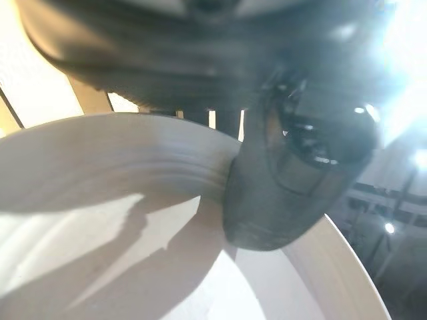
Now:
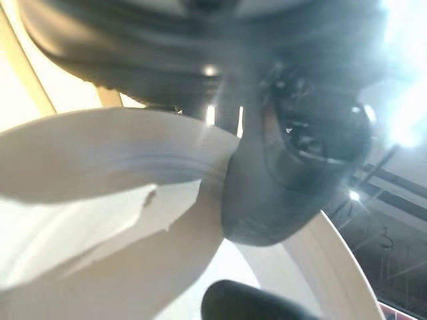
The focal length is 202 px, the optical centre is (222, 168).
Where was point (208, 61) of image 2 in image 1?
moved
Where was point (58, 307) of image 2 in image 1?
out of view
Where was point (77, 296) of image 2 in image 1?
out of view
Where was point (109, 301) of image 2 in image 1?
out of view
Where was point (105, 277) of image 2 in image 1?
out of view
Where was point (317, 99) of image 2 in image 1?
moved
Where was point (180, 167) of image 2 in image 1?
moved
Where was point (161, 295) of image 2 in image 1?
out of view
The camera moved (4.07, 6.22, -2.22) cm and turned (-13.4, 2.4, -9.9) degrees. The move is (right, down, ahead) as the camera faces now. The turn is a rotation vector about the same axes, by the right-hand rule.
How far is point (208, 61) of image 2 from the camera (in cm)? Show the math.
Match in image 1: it moved, so can't triangulate
Estimated depth ≈ 4.8 cm
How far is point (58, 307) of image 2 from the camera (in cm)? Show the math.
Match in image 1: out of view, so can't triangulate
Estimated depth ≈ 7.2 cm
